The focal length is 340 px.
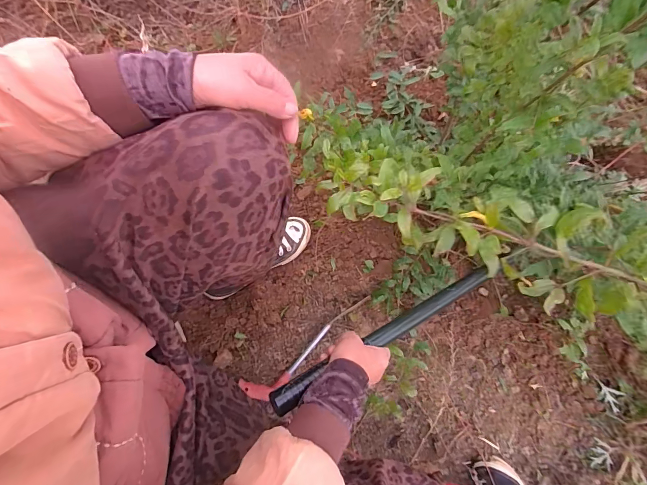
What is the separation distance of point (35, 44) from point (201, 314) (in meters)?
0.473

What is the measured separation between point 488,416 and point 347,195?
610 millimetres

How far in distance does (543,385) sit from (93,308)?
76.6 centimetres

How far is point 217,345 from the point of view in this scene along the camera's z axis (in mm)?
627

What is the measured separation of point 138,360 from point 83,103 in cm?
20.5

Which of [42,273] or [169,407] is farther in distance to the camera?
[169,407]

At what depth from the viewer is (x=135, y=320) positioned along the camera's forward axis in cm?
33.7

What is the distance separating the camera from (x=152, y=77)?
27.2 cm

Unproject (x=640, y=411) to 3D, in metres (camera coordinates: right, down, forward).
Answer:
(0.593, 0.316, 0.643)

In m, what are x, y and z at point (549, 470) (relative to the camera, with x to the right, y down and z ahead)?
(0.420, 0.423, 0.638)

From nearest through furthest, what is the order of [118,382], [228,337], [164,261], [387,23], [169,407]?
1. [118,382]
2. [164,261]
3. [169,407]
4. [228,337]
5. [387,23]

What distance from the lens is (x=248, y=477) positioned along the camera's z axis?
0.291m

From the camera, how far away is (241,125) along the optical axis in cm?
28.3

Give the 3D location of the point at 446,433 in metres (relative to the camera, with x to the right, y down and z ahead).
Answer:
(0.229, 0.356, 0.638)

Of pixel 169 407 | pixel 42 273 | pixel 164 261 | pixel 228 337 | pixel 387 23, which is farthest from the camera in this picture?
pixel 387 23

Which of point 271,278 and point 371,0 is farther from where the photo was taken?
point 371,0

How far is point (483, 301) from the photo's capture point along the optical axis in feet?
2.340

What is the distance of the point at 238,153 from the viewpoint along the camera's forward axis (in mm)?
276

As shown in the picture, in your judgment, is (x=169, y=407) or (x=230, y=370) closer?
(x=169, y=407)

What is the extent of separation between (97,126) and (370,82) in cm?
62.2

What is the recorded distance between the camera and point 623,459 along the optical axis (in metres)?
0.619

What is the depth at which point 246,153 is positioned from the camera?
0.916ft

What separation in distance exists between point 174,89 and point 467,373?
2.208ft
